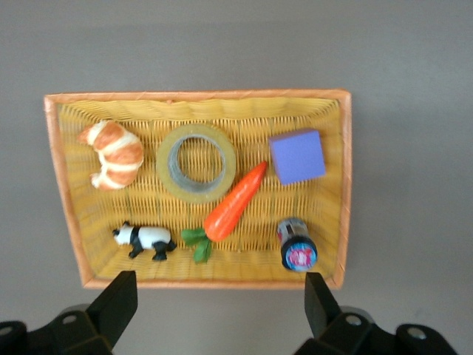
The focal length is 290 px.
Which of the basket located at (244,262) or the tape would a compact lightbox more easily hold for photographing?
the tape

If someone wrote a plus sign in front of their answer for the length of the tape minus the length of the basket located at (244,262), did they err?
yes

